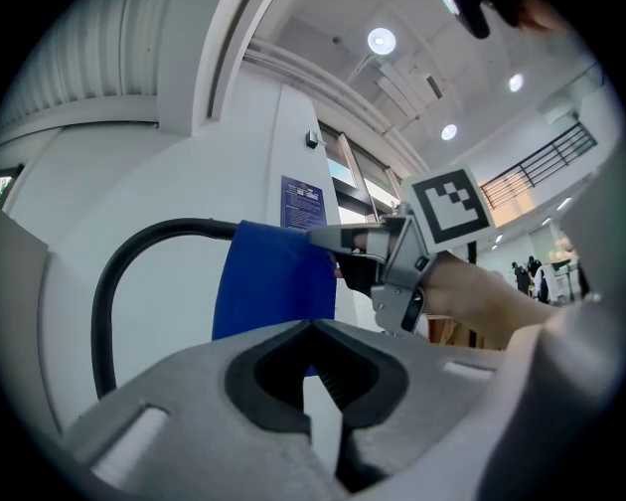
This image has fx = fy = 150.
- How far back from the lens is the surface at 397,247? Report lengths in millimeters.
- 113 millimeters.
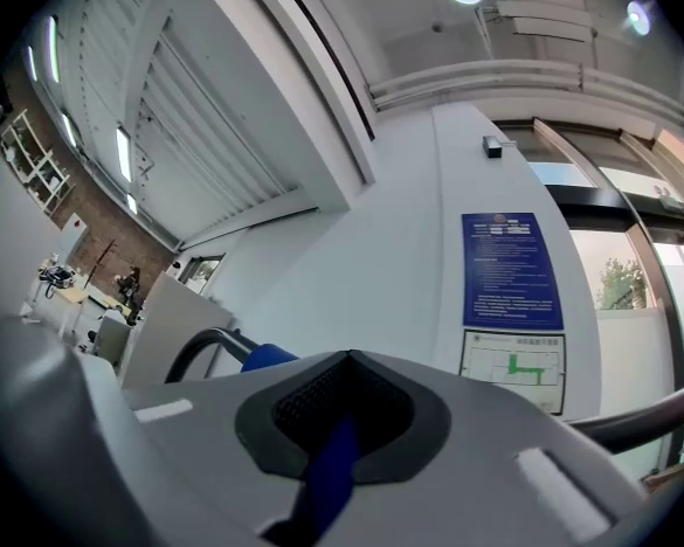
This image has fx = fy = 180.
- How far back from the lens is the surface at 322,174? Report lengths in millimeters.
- 883 millimeters.
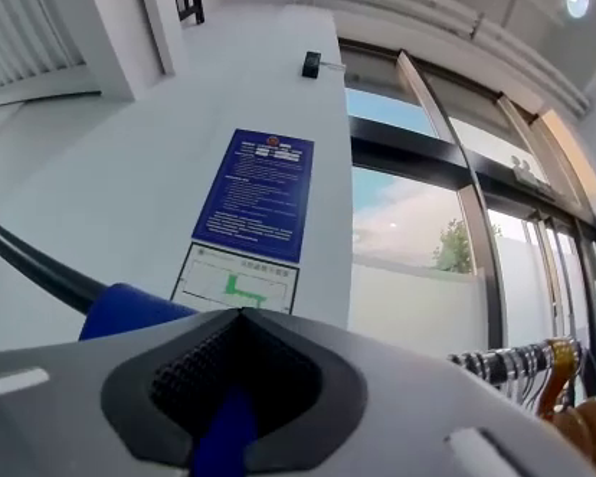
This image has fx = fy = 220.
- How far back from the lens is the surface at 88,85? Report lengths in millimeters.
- 674 millimeters.
